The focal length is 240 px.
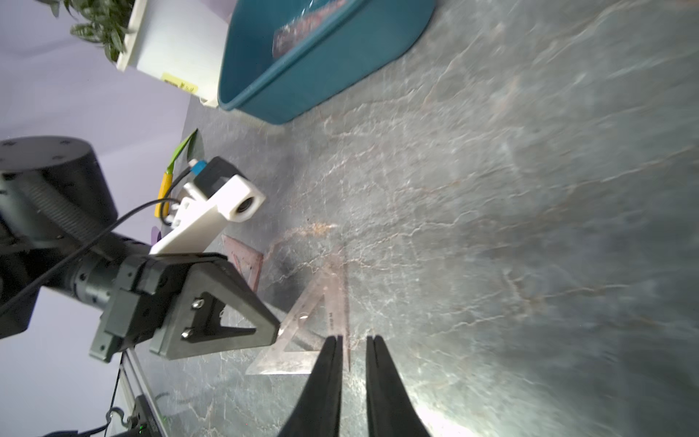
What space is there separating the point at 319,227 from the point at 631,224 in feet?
0.63

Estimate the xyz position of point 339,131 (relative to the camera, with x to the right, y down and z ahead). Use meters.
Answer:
(-0.010, -0.071, 0.230)

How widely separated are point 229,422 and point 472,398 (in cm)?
26.4

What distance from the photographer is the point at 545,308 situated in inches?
4.54

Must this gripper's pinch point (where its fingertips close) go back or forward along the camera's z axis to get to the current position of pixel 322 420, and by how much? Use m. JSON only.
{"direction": "back", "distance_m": 0.037}

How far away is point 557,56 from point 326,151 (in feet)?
0.57

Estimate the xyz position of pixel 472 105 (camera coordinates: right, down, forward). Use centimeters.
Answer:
(7.7, -6.3, 15.4)

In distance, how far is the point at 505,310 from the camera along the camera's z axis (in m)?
0.12

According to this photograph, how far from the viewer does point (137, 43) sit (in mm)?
330

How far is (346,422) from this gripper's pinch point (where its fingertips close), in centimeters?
11.6

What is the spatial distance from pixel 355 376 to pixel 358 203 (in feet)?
0.39

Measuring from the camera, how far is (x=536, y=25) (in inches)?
5.45

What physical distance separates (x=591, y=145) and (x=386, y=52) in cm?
14.2

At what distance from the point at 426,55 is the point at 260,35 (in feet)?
0.75

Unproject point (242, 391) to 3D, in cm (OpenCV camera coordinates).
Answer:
(-11.4, 17.5, 25.8)

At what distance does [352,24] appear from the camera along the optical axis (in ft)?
0.53

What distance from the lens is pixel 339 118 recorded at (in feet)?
0.77

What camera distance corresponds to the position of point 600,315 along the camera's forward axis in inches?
4.09

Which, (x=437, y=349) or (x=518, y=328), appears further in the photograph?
(x=437, y=349)

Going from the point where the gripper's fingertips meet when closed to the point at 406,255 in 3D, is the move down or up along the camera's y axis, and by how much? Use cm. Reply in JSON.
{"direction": "up", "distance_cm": 2.4}

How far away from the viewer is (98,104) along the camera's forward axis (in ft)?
1.82

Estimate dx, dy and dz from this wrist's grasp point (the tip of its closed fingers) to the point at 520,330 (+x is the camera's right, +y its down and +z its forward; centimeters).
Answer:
(8.3, 0.3, 2.5)

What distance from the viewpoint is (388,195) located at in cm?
18.2

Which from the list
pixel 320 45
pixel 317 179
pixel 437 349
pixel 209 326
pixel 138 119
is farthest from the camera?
pixel 138 119

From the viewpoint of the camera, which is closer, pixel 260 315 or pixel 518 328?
pixel 518 328

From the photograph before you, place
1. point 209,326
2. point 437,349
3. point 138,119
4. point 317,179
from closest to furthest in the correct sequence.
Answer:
point 437,349 → point 209,326 → point 317,179 → point 138,119

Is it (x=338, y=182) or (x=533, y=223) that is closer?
(x=533, y=223)
